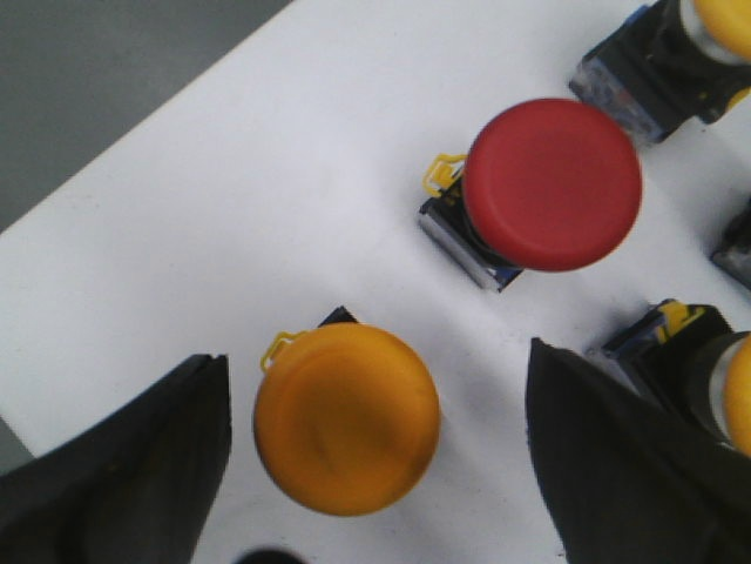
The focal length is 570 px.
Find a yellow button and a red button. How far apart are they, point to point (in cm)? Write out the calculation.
Yellow button: pixel (347, 416), depth: about 11.7 cm
Red button: pixel (552, 169), depth: about 12.2 cm
Gap in the image plane: about 6.7 cm
Depth gap = 12.2 - 11.7 = 0.5 cm
Total distance = sqrt(gap in the image plane^2 + depth gap^2) = sqrt(6.7^2 + 0.5^2) = 6.7 cm
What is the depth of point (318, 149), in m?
0.197
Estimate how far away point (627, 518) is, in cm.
8.2
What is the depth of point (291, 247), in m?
0.194
